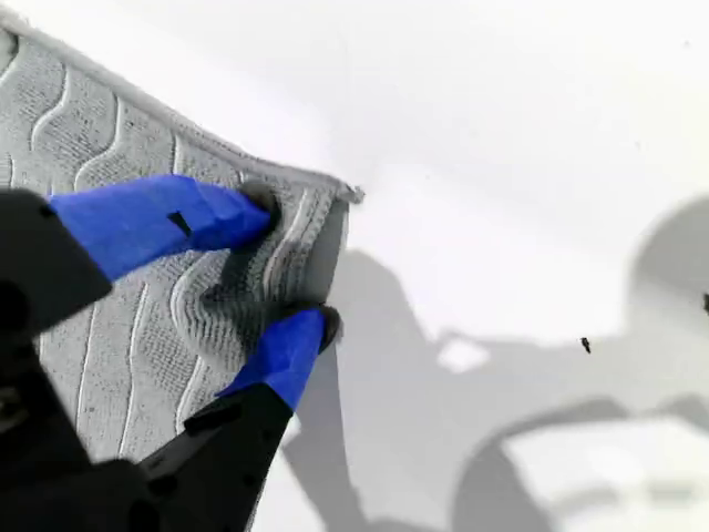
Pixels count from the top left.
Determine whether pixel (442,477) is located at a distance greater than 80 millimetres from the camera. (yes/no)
yes
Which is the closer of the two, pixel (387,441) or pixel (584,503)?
pixel (584,503)
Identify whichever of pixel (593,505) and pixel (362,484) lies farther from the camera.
pixel (362,484)
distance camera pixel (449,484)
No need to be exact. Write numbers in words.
one hundred thirty-two millimetres
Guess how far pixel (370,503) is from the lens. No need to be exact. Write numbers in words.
one hundred forty-three millimetres
